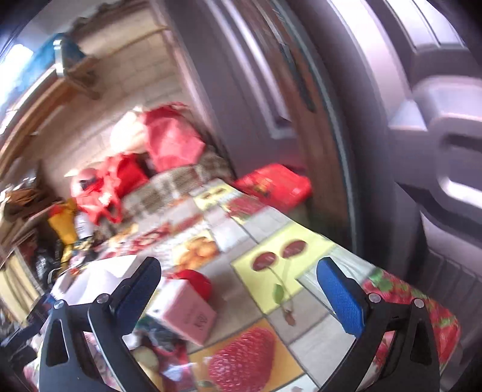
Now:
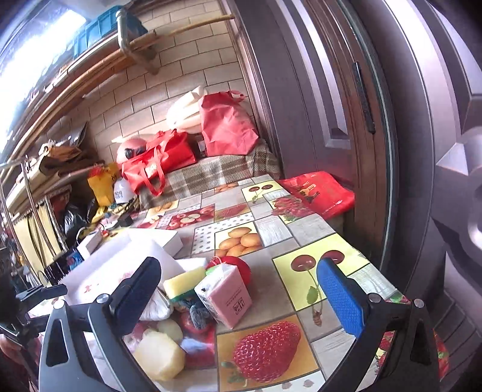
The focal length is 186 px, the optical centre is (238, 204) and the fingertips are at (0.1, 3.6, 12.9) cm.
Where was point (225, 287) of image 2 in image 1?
[179, 305]
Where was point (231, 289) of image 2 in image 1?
[186, 305]
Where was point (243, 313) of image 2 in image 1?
[209, 327]
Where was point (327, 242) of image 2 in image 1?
[286, 233]
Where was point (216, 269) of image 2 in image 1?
[167, 287]
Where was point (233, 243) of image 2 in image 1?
[191, 255]
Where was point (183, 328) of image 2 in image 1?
[157, 353]
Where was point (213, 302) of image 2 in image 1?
[170, 322]
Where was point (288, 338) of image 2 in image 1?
[262, 345]
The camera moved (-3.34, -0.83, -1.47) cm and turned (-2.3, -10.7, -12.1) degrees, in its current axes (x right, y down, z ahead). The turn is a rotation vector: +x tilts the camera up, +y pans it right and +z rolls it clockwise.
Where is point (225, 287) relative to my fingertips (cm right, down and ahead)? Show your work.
In image 1: (179, 305)
Lens distortion: too large to triangulate
Estimated depth ≈ 18.4 cm
Right of the camera ≈ -1.4 cm
Down from the camera ≈ 8.9 cm
From the fingertips = (right, down, depth) - fingertips = (-1.4, 8.9, 18.4) - (0.1, 3.6, 12.9) = (-1.5, 5.3, 5.5) cm
Is that point where the fingertips would close? no
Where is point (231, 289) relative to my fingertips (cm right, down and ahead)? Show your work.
In image 1: (186, 305)
Lens distortion: too large to triangulate
Estimated depth ≈ 18.9 cm
Right of the camera ≈ -0.8 cm
Down from the camera ≈ 9.3 cm
From the fingertips = (right, down, depth) - fingertips = (-0.8, 9.3, 18.9) - (0.1, 3.6, 12.9) = (-0.9, 5.7, 6.0) cm
Is that point where the fingertips would close? no
